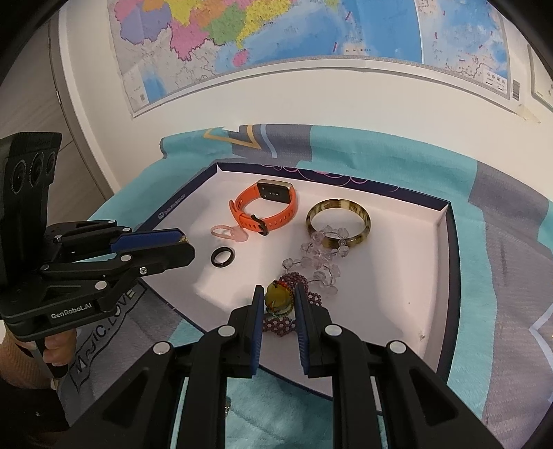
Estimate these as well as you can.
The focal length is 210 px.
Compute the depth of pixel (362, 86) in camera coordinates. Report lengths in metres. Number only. 0.214
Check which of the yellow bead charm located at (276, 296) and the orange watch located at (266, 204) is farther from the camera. orange watch
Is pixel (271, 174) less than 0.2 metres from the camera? No.
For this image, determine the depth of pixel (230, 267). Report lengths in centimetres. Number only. 18.5
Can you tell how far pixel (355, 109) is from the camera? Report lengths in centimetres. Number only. 24.4
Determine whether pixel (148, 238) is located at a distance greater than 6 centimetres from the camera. Yes.
